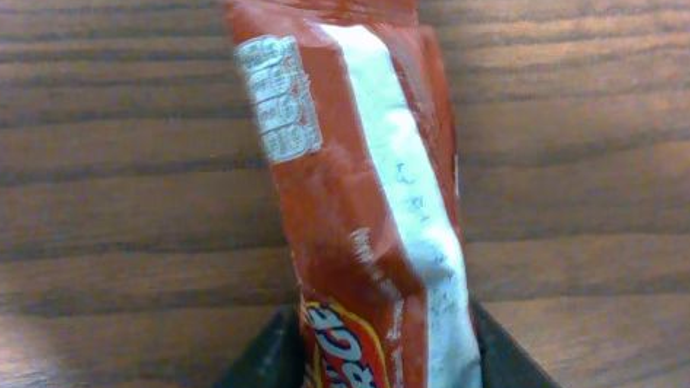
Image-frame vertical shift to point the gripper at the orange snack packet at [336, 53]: up
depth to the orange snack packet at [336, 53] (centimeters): 8
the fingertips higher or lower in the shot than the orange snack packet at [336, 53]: lower
